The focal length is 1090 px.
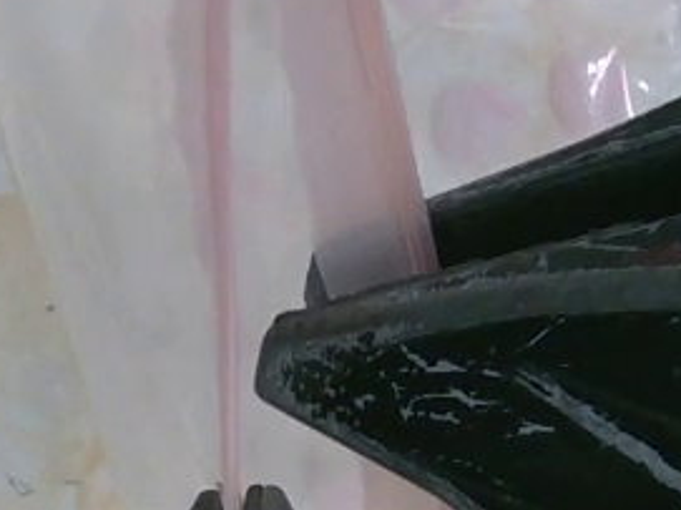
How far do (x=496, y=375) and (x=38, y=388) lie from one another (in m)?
0.146

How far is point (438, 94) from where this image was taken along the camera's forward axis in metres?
0.298

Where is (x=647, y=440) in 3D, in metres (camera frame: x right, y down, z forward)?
(0.032, 0.020, 0.115)

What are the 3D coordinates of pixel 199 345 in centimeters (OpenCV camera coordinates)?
(-3.4, 2.2, 25.7)

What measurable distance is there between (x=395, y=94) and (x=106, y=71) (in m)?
0.074

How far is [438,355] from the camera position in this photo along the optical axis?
0.394ft

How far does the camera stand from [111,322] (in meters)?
0.247

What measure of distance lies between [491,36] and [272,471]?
0.435 feet

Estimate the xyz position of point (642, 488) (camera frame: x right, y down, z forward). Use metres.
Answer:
(0.032, 0.025, 0.119)

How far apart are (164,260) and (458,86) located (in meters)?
0.097

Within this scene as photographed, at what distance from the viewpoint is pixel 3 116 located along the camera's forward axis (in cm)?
24.0

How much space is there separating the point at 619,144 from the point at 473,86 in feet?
0.570

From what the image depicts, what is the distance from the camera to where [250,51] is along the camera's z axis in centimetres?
27.2

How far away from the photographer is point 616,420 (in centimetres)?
11.6

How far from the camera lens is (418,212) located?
14.5cm

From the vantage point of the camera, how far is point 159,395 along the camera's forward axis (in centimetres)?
25.1

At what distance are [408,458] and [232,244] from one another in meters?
0.140

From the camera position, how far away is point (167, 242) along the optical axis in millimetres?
256
